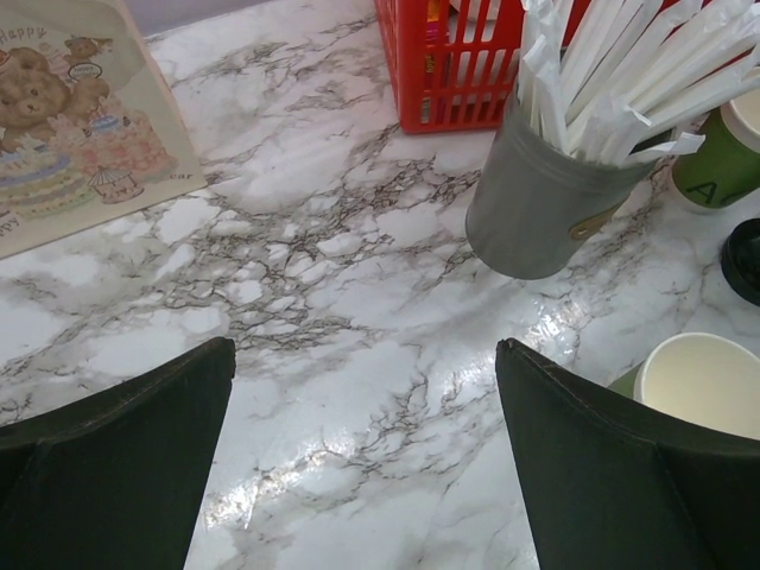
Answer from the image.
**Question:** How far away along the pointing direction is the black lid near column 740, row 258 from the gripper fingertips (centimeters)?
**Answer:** Approx. 21.0 centimeters.

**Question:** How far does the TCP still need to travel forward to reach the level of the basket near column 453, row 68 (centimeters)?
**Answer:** Approx. 31.2 centimeters.

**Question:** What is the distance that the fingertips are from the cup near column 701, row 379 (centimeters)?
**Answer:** Approx. 26.6 centimeters.

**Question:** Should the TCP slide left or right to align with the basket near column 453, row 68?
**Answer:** Right.

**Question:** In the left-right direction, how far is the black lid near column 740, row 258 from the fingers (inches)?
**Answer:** 13.1 inches to the right.

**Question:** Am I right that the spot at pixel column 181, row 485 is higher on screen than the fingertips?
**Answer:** No.

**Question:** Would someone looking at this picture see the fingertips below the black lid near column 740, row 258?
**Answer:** Yes.

